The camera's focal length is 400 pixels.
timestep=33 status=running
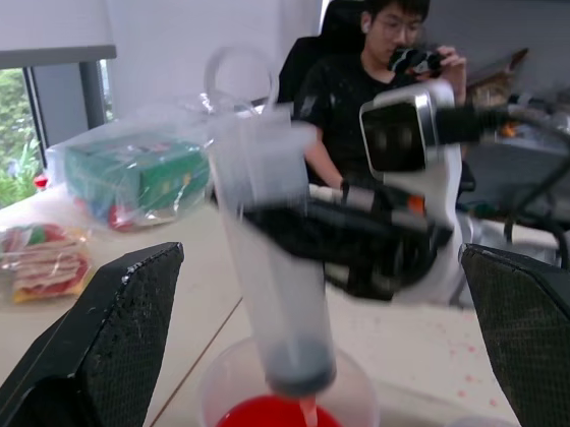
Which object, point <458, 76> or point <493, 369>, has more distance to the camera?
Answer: Looks like point <458, 76>.
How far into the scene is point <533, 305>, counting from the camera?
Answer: It's 2.8 in away.
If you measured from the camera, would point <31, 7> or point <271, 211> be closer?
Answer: Point <271, 211>, by the look of it.
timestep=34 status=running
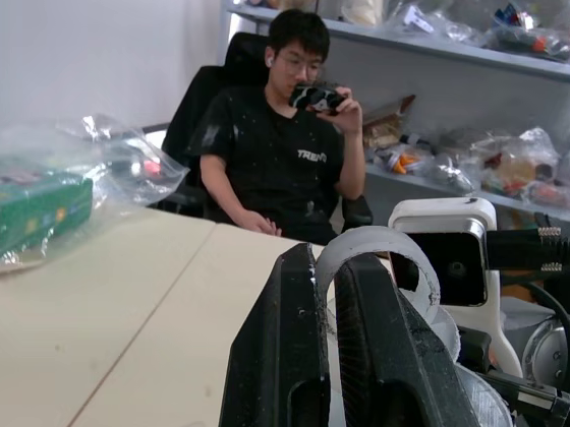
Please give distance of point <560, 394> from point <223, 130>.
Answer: It comes to 45.4 in.
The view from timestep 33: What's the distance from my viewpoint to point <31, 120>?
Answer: I'd estimate 38.6 in.
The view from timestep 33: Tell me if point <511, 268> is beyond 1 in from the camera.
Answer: yes
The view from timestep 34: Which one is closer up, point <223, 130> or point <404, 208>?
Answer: Point <404, 208> is nearer.
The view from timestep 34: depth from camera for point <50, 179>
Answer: Looks like 20.7 in.
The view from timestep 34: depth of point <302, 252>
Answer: I'd estimate 3.3 in.
